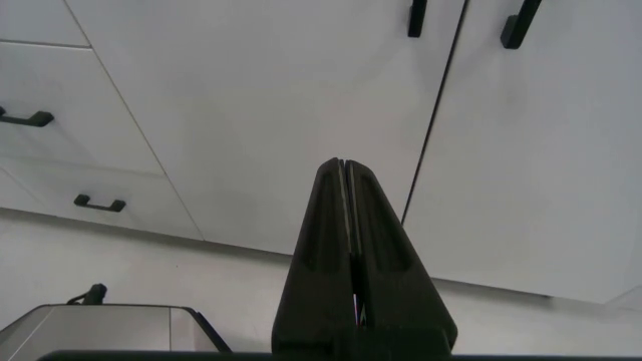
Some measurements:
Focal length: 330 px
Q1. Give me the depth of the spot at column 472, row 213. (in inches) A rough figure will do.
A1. 19 in

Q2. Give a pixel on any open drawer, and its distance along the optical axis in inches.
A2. The camera can't see the open drawer from here.

